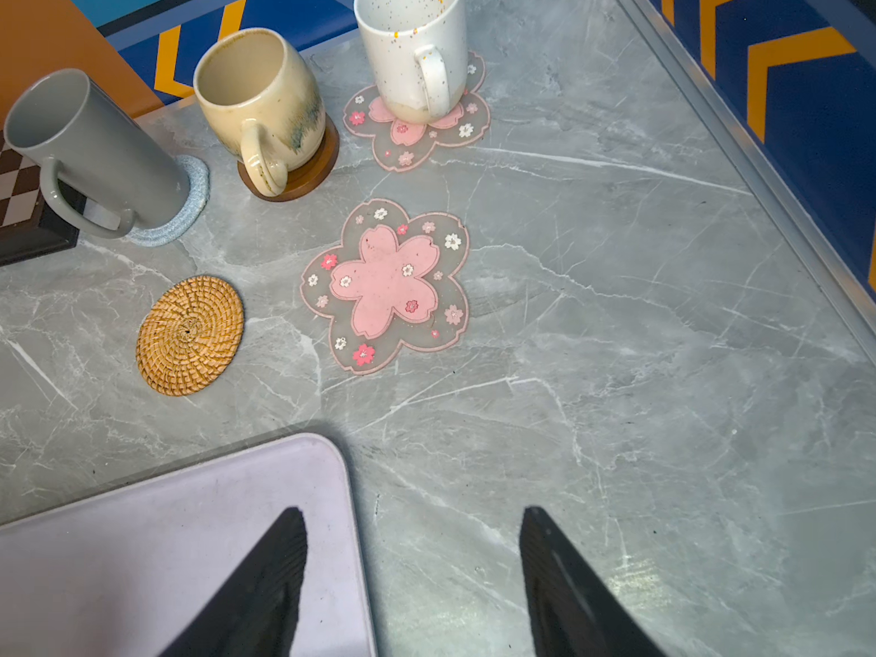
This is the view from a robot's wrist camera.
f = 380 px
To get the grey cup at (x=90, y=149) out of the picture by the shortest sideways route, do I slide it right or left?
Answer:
Left.
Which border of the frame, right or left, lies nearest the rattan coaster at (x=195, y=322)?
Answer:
Left.
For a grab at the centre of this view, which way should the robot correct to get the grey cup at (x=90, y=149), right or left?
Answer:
Left.
